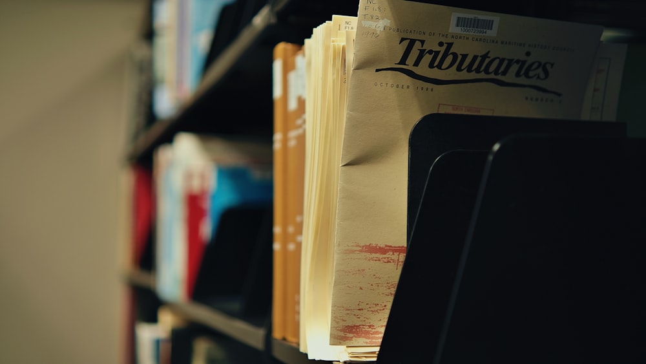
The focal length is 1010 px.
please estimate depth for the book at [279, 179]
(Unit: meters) 0.968 m
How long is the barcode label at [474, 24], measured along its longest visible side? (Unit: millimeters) 37 mm
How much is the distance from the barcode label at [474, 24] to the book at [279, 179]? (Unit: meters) 0.261 m
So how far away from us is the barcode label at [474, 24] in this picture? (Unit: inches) 31.7 in
